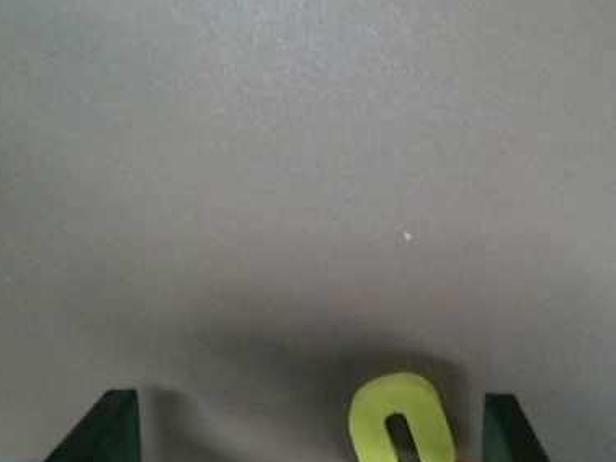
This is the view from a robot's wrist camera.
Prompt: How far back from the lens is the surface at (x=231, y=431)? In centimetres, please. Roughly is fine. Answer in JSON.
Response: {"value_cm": 17}

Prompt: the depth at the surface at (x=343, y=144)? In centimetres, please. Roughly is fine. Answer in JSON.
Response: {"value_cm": 16}

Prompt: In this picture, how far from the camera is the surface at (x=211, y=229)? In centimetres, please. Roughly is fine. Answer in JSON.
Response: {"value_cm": 16}

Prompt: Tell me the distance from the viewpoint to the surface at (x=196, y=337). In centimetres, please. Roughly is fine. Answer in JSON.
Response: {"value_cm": 17}

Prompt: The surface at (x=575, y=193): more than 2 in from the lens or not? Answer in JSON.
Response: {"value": true}

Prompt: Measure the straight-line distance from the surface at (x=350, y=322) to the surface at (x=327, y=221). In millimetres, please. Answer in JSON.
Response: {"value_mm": 26}

